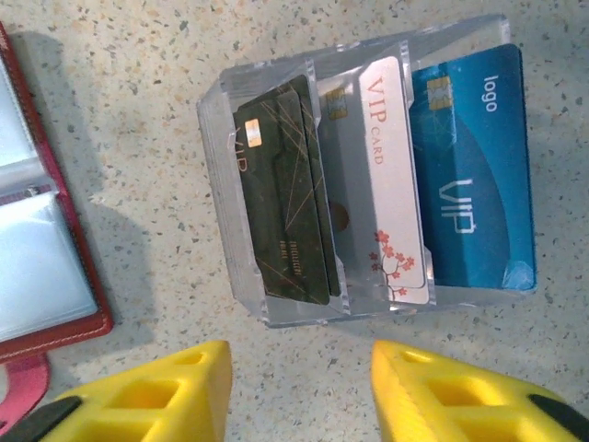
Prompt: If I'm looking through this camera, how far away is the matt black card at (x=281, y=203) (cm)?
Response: 14.9 centimeters.

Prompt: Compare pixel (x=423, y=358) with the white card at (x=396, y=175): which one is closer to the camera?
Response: Pixel (x=423, y=358).

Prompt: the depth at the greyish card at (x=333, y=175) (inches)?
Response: 5.8 inches.

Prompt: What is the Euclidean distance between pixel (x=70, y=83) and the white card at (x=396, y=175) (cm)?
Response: 15.9 centimeters.

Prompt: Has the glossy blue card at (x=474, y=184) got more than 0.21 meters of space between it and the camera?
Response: No.

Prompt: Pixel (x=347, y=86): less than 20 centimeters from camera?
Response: Yes.

